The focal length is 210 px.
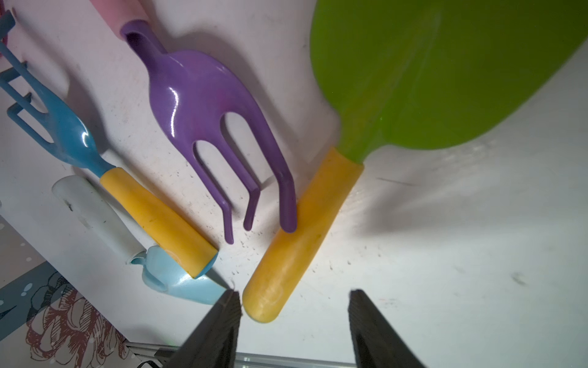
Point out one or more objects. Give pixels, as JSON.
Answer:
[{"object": "green spade", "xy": [429, 80]}]

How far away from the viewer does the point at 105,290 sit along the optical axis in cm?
38.6

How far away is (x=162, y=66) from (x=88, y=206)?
0.561ft

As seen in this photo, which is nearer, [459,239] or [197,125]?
[459,239]

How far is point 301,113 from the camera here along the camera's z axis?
9.7 centimetres

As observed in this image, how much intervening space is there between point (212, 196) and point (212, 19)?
9.9 centimetres

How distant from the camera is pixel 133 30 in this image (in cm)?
9.5

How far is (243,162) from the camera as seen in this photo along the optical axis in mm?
124

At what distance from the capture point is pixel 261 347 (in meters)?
0.235

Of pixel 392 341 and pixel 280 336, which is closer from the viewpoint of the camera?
pixel 392 341

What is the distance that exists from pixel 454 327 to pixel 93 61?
0.270m

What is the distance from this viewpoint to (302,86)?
9.2cm

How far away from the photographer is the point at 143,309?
34.8cm

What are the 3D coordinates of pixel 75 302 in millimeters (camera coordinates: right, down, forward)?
(-547, 280, 513)

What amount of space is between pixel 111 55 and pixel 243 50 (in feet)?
0.309

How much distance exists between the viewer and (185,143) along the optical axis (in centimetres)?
12.8

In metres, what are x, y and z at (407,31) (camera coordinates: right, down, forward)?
(0.038, -0.047, 0.069)

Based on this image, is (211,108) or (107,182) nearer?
(211,108)
